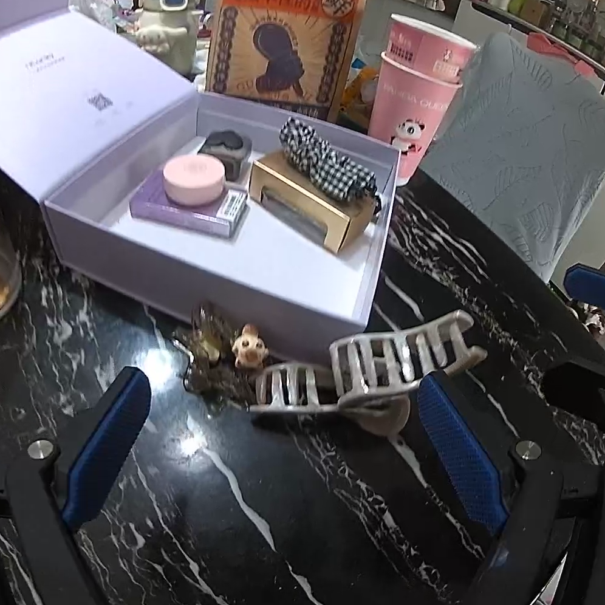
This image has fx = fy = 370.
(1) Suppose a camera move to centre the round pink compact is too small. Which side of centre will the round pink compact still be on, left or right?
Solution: Left
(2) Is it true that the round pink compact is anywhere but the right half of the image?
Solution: Yes
